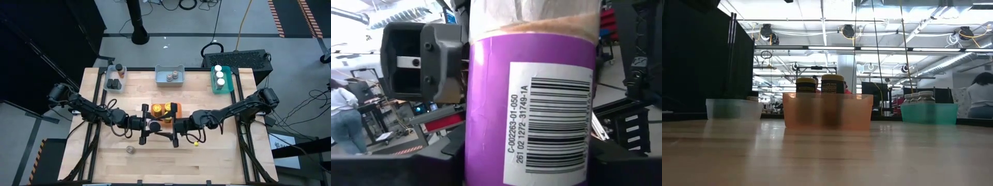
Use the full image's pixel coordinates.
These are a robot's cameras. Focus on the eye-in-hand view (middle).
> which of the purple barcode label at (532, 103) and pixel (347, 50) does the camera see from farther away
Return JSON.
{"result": "pixel (347, 50)"}
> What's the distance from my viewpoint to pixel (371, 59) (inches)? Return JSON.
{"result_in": 168.8}
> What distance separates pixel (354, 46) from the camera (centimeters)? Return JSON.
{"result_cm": 410.8}
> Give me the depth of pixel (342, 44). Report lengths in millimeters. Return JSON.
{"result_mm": 4029}
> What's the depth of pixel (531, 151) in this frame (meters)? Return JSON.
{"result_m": 0.050}
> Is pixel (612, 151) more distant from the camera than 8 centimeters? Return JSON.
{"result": false}
